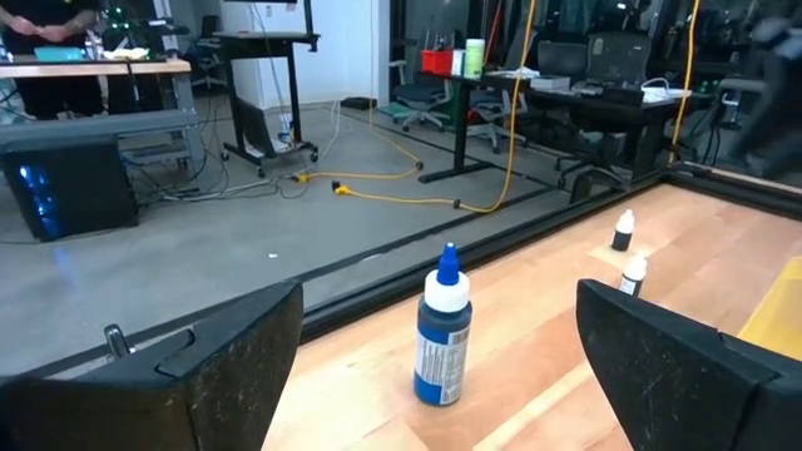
How far across, left or right, is the blue-capped bottle from the jaws? Tell me briefly.
1.3cm to the right to line up with the blue-capped bottle.
End effector frame, image vertical: up or down toward the blue-capped bottle? Tell me briefly.
It's down.
